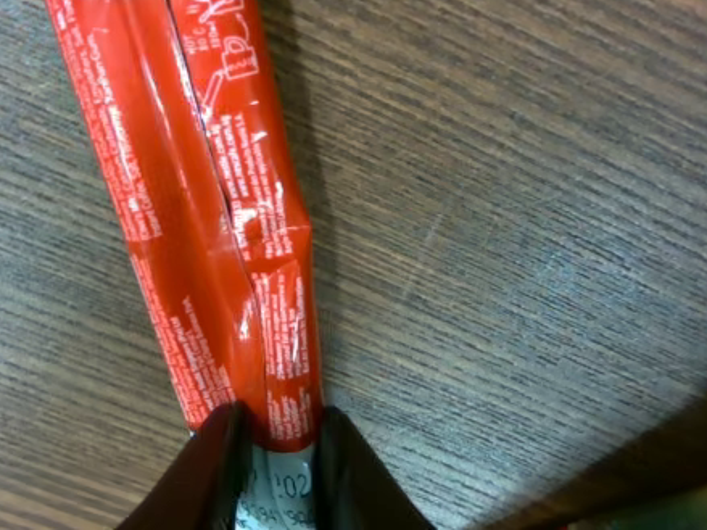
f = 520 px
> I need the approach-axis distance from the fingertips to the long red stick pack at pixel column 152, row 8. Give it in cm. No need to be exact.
1
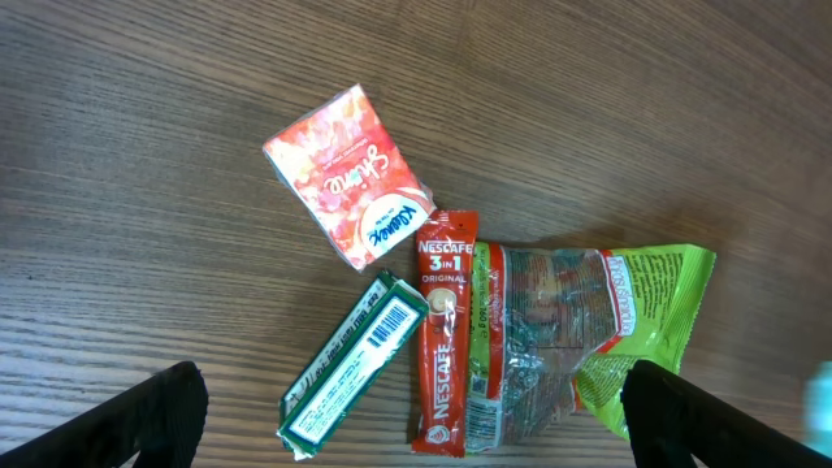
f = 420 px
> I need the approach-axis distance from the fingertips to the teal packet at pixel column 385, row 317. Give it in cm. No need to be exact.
10
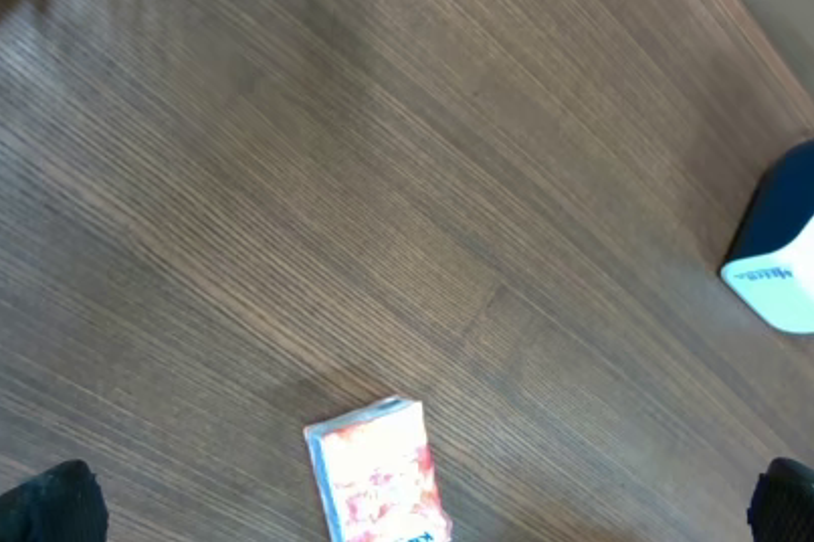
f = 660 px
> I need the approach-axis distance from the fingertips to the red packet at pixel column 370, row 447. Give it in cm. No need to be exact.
16
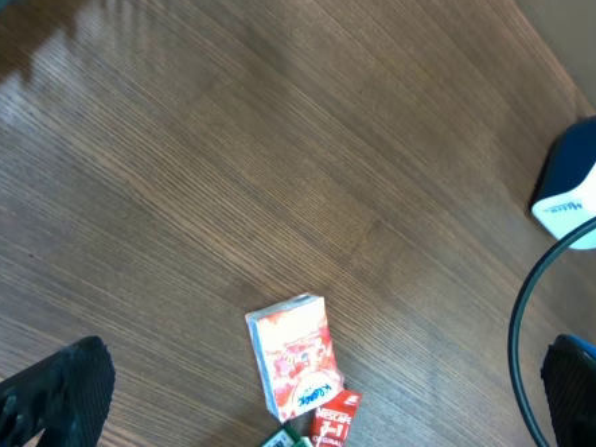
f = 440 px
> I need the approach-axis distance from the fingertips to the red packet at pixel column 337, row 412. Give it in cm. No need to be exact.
16
